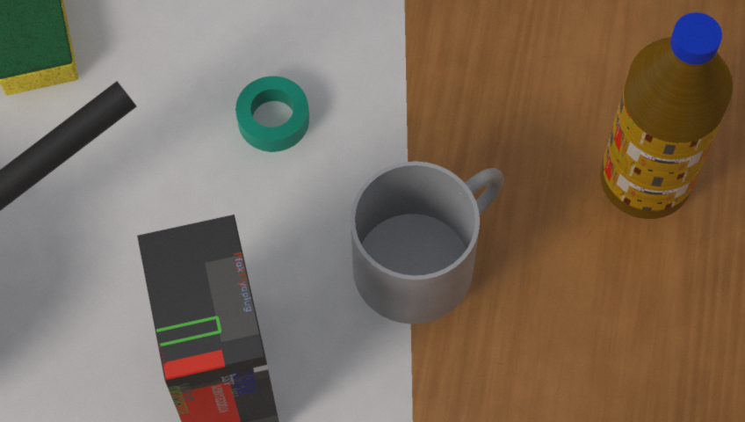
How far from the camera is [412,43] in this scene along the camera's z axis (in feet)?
3.988

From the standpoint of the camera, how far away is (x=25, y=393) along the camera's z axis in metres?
1.102

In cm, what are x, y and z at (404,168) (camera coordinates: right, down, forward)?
(2.2, -2.9, 108.0)

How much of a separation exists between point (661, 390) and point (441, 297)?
16.9 cm

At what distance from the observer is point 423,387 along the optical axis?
1102 millimetres

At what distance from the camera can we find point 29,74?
117.7cm

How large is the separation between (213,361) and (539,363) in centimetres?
26.8

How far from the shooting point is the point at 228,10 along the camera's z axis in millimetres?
1228

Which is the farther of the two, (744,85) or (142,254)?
(744,85)

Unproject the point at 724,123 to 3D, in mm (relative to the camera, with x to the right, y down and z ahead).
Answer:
(265, -66, 1186)

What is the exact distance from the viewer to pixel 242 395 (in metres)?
1.005

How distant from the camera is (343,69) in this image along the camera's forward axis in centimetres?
120.6

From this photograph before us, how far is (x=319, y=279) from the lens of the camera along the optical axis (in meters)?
1.136

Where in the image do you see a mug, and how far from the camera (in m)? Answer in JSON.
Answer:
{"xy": [417, 238], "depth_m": 1.144}

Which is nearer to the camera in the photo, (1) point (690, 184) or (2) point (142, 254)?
(2) point (142, 254)

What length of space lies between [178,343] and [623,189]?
35.8 cm

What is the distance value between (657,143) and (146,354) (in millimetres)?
385

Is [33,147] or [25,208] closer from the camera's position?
[33,147]
